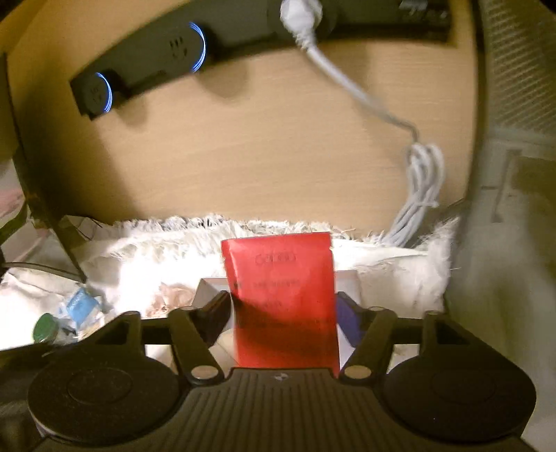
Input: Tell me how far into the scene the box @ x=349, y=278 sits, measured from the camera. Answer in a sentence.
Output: The camera is separated from the box @ x=349, y=278 by 28.3 centimetres.
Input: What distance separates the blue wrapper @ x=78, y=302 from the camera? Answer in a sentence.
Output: The blue wrapper @ x=78, y=302 is at a depth of 33.8 centimetres.
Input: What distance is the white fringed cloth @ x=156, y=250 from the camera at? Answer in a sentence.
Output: The white fringed cloth @ x=156, y=250 has a depth from the camera of 36.2 centimetres.
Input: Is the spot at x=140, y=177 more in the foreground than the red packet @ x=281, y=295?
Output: Nope
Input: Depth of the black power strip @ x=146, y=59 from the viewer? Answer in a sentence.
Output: In camera coordinates, the black power strip @ x=146, y=59 has a depth of 21.0 centimetres.
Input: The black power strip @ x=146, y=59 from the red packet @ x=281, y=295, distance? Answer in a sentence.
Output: The black power strip @ x=146, y=59 and the red packet @ x=281, y=295 sit about 28.5 centimetres from each other.
